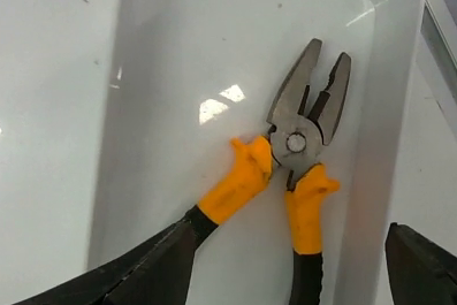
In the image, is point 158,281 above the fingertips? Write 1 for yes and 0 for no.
0

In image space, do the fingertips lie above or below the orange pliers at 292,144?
below

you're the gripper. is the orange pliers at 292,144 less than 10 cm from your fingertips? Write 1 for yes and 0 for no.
1

